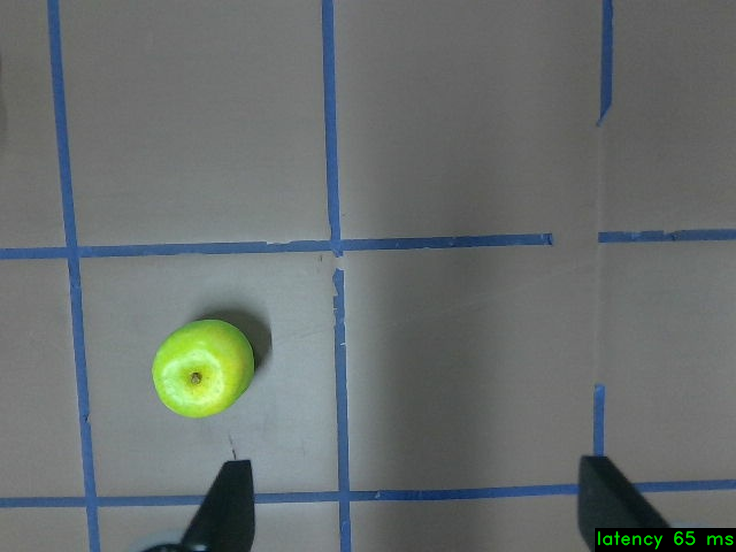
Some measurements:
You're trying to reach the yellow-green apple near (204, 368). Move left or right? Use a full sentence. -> In this image, the yellow-green apple near (204, 368) sits on the gripper's left.
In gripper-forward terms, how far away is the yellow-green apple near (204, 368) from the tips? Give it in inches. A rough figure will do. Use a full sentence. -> Measured along the approach axis, the fingertips are short of the yellow-green apple near (204, 368) by 10 in.
